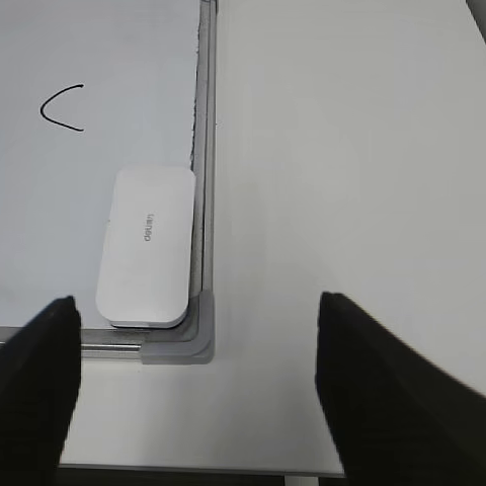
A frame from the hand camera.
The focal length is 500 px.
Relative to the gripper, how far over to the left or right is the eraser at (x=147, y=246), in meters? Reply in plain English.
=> The lateral shift required before the jaws line up with the eraser at (x=147, y=246) is 0.032 m to the left.
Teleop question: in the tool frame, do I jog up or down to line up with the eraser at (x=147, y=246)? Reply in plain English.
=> To aim directly at the eraser at (x=147, y=246), the end effector must shift, in its own frame, down.
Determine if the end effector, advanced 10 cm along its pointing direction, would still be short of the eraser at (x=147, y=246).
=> Yes.
